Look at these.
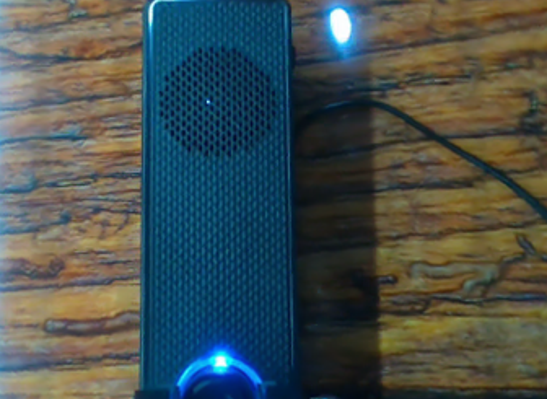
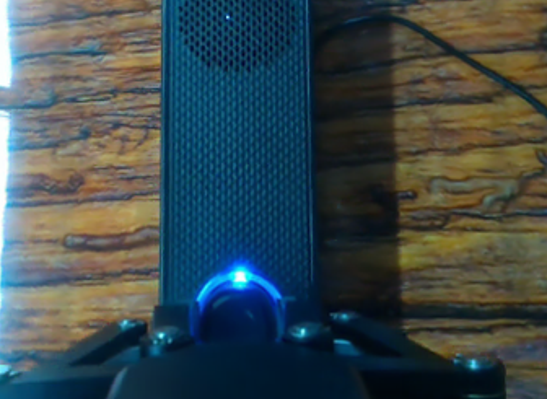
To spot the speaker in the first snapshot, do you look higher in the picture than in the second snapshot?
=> No.
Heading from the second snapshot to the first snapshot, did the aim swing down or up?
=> Up.
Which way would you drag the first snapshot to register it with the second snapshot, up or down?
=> Up.
